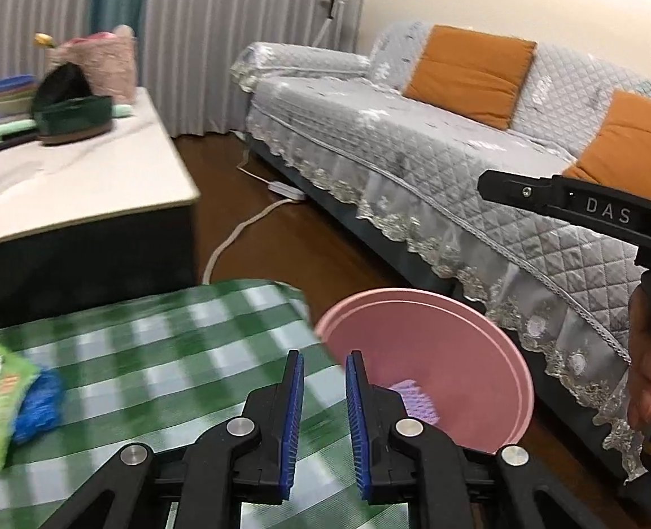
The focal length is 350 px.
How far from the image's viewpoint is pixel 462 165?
0.636 m

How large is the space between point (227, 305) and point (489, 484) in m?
0.295

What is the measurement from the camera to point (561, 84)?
924 millimetres

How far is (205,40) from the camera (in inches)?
65.25

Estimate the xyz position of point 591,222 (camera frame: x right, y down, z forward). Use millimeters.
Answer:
(111, -19, 114)

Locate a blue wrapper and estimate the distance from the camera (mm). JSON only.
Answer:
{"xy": [43, 403], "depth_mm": 176}

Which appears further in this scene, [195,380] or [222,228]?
[222,228]

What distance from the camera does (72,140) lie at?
0.419 meters

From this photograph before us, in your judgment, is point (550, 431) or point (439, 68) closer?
point (550, 431)

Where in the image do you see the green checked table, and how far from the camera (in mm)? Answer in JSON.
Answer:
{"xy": [156, 345], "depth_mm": 269}

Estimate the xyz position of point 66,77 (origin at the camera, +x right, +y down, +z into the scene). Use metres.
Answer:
(-0.490, -0.360, 0.448)

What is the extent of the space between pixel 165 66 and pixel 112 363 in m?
2.021

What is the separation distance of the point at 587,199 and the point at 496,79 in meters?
1.267

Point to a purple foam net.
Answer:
(413,394)

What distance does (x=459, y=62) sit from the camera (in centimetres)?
114.8

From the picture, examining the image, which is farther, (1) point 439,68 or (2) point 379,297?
(1) point 439,68

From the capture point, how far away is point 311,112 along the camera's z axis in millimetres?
1076

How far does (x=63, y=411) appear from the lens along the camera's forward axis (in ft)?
0.630

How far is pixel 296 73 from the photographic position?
153.3 centimetres

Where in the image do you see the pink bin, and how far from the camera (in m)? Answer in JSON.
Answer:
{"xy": [472, 312], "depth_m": 0.420}

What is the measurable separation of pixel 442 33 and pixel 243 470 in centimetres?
164.6
